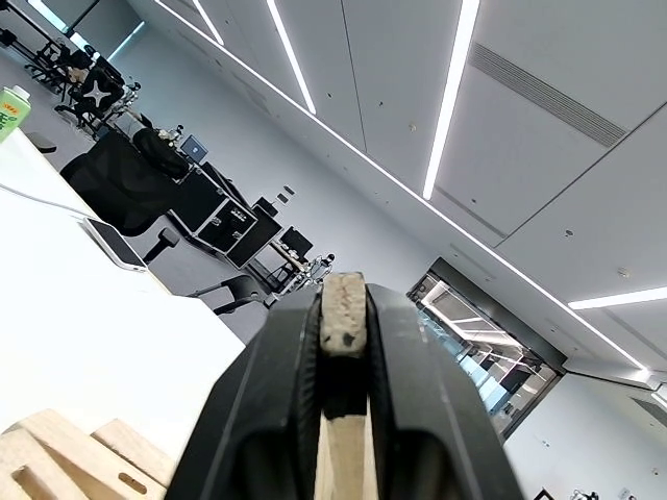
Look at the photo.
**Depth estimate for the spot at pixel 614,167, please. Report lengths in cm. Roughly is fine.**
approx. 206 cm

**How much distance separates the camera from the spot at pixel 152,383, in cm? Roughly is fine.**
approx. 46 cm

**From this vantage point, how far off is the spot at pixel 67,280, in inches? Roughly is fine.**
approx. 20 in

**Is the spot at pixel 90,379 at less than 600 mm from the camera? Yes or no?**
yes

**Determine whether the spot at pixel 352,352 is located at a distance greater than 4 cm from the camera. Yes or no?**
yes

